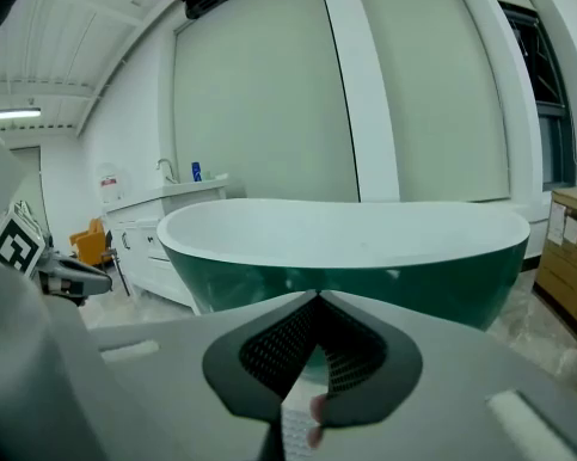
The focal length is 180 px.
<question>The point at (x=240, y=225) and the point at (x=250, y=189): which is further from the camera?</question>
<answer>That would be the point at (x=250, y=189).</answer>
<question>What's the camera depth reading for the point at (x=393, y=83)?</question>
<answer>About 27.4 inches from the camera.</answer>
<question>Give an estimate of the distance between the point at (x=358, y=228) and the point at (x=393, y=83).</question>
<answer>approx 34.1 inches</answer>
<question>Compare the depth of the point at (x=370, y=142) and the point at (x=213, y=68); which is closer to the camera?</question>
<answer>It looks like the point at (x=370, y=142) is nearer.</answer>
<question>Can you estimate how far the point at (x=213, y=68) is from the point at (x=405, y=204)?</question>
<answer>Somewhere around 69.5 inches.</answer>
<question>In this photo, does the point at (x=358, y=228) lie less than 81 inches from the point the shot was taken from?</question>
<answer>yep</answer>
